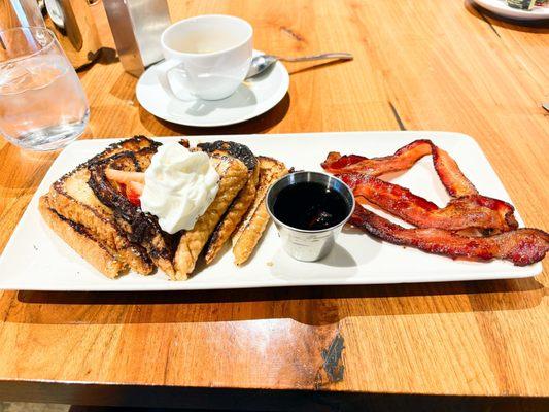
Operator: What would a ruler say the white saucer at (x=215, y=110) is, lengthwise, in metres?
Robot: 0.142 m
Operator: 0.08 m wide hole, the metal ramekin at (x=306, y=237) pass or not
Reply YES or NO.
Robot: YES
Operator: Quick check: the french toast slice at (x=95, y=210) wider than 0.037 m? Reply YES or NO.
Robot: YES
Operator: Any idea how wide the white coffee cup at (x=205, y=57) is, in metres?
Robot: 0.083 m
